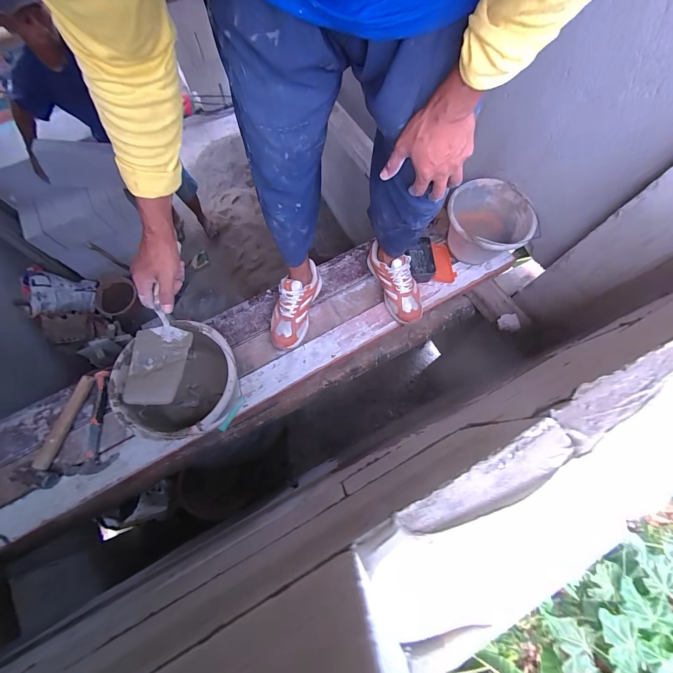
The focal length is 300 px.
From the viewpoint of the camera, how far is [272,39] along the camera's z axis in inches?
14.95

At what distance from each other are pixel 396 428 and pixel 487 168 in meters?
1.450

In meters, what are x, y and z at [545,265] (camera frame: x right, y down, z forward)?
(0.651, -0.220, 0.949)

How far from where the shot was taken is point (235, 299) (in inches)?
88.19

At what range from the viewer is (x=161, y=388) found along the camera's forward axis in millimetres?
529

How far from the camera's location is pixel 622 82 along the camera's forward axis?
618mm

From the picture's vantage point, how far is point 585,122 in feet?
2.290

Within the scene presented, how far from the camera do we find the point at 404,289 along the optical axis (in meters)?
0.891

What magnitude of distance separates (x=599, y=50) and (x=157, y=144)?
888 mm

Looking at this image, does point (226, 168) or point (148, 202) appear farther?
point (226, 168)

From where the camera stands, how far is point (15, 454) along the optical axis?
80.7 centimetres

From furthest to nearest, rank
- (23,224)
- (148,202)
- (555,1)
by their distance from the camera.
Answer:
(23,224), (148,202), (555,1)

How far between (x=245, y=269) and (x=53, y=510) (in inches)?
70.03

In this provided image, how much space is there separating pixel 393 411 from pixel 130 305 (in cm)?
184.6

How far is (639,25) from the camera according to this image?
1.870 feet

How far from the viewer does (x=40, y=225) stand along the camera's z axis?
1.763 metres

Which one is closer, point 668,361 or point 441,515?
point 441,515

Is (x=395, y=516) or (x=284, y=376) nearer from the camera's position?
(x=395, y=516)

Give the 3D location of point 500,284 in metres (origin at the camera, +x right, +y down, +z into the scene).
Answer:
(0.591, -0.189, 1.092)

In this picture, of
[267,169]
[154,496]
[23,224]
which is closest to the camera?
[267,169]

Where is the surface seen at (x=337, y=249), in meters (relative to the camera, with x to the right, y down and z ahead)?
(0.007, -0.645, 2.260)

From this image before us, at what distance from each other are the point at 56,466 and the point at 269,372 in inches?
23.19

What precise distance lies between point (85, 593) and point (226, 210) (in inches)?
92.68
